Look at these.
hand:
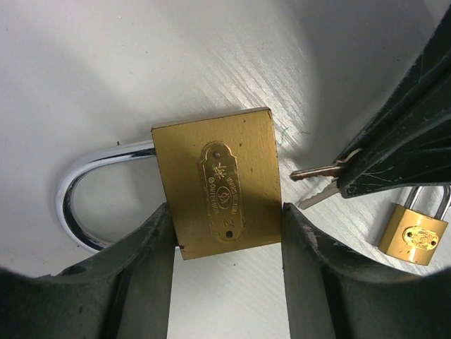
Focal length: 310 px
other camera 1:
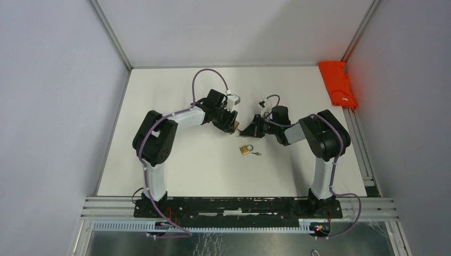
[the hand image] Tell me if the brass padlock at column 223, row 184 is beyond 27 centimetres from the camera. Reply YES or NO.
NO

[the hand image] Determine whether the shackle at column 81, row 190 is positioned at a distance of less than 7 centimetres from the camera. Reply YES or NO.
NO

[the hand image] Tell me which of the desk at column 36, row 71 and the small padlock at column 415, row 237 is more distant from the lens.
small padlock

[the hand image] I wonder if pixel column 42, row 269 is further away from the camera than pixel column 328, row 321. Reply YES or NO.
YES

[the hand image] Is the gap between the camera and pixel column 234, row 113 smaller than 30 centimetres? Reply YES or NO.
YES

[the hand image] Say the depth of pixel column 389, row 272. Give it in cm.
6.9

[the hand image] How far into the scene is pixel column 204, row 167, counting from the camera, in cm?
12.7

